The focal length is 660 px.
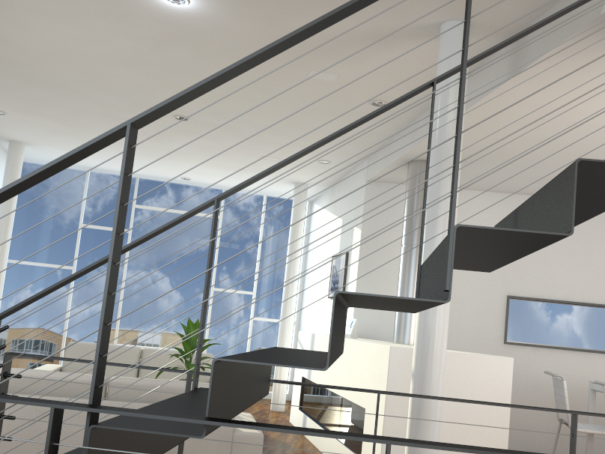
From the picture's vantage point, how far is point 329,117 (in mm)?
4799

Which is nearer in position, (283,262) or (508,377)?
(508,377)

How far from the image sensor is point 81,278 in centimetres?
761

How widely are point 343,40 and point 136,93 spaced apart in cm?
186

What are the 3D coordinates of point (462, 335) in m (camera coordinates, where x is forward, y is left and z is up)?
(5.50, -1.34, -0.91)

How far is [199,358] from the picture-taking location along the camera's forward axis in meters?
2.31

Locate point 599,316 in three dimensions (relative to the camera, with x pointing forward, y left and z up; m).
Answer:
(5.51, -2.52, -0.76)

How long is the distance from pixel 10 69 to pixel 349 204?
3.05 m

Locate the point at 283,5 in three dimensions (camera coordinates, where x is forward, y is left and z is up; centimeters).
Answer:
(320, 9, 105)

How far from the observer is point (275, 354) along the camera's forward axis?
5.84 ft

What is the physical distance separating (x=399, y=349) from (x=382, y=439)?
7.72ft

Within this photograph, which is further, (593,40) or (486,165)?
(486,165)

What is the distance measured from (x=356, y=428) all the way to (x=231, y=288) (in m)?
4.06

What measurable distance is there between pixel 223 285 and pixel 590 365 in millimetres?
4199

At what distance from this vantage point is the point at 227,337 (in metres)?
7.83

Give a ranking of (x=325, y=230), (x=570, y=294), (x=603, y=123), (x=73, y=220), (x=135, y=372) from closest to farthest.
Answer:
(x=603, y=123)
(x=570, y=294)
(x=135, y=372)
(x=325, y=230)
(x=73, y=220)

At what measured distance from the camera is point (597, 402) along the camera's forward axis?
5.32m

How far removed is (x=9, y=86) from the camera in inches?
194

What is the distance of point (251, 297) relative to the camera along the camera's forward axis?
26.1 feet

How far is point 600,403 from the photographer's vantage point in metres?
5.31

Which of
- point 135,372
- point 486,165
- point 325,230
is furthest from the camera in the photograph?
point 325,230

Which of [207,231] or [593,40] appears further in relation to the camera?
[207,231]

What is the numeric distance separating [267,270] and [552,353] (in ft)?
12.0
